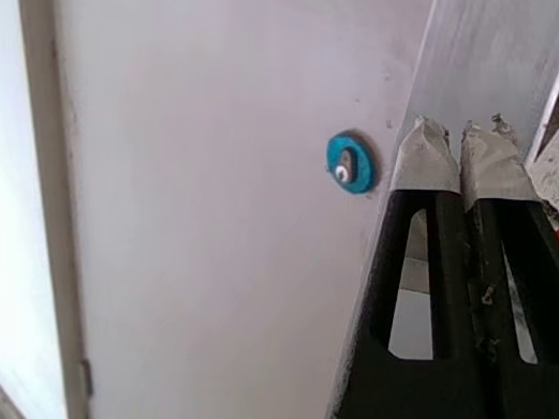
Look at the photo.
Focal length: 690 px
Is the surface at (97, 281) set back farther from the camera than the surface at (475, 10)?
Answer: Yep.
what is distance of the surface at (262, 386) to the camera
Answer: 31.1 inches.
When you look at this photo, can you tell me which of the two, the surface at (151, 354) or the surface at (500, 68), is positioned farther away from the camera that took it?
Answer: The surface at (151, 354).
Estimate depth: the surface at (297, 53).
Answer: 22.5 inches.
Looking at this photo, what's the depth of the surface at (265, 18)?
Answer: 23.1 inches.
Give an estimate of the distance between the surface at (97, 281) and the surface at (500, 68).
Answer: 37.5 inches.
